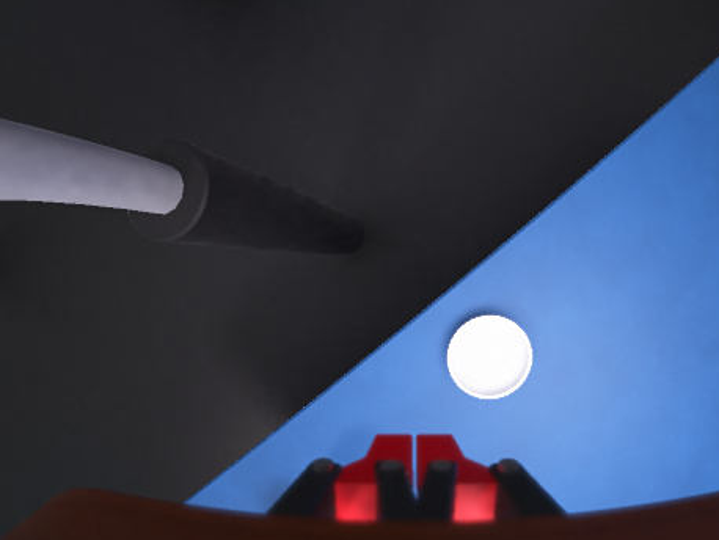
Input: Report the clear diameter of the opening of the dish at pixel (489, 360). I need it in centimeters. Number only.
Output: 5.8
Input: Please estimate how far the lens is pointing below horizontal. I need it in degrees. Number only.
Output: 78
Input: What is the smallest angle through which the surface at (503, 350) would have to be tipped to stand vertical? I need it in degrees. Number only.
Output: 90
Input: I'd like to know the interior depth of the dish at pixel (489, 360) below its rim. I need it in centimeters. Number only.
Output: 0.8
